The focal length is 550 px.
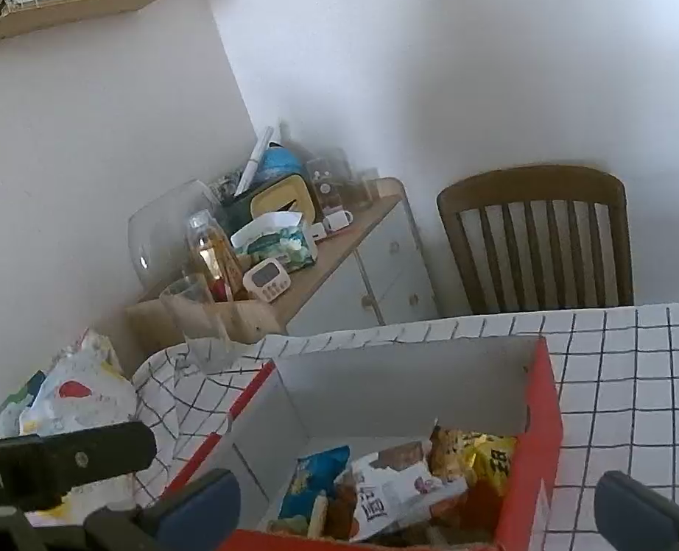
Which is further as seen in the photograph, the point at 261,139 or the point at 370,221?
the point at 261,139

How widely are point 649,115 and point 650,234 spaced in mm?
276

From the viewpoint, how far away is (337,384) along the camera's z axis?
1.711 ft

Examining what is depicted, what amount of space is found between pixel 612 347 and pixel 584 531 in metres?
0.241

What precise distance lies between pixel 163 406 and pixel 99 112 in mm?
618

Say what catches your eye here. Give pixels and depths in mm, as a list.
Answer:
- blue packet (314, 480): 449 mm
- white packet (391, 487): 304 mm
- red cardboard box (535, 435): 341 mm

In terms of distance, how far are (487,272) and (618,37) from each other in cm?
63.3

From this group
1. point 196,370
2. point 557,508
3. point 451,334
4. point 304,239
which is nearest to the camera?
point 557,508

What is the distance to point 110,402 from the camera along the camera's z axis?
26.93 inches

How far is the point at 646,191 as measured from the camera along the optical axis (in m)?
1.051

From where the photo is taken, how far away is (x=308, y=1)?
3.856 ft

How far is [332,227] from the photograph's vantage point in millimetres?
1155

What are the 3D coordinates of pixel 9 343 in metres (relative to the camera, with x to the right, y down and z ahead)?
(-0.545, 0.089, 0.775)

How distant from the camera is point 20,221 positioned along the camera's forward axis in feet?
2.695

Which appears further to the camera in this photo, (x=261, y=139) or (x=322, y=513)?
(x=261, y=139)

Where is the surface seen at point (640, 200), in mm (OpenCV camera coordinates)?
(649, -183, 1068)

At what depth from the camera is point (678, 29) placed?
0.866 meters

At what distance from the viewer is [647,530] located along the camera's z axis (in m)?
0.084
